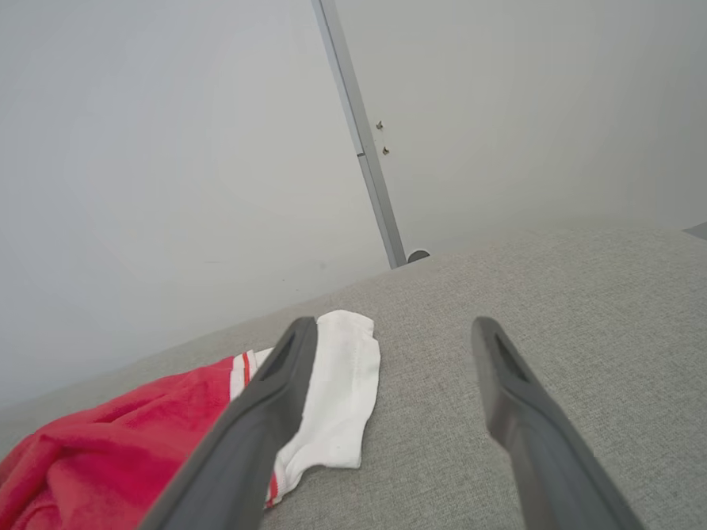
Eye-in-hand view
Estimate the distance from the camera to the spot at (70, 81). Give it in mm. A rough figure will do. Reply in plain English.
From where the picture was taken, the spot at (70, 81) is about 499 mm away.
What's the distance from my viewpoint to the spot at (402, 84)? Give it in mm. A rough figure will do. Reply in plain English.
The range from the camera to the spot at (402, 84) is 598 mm.
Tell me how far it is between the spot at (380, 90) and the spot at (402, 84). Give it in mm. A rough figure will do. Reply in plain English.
A string stretched from the spot at (380, 90) to the spot at (402, 84) would measure 34 mm.
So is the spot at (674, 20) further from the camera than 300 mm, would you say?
yes
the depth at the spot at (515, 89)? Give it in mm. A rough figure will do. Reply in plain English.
Measured from the camera, the spot at (515, 89) is 619 mm away.
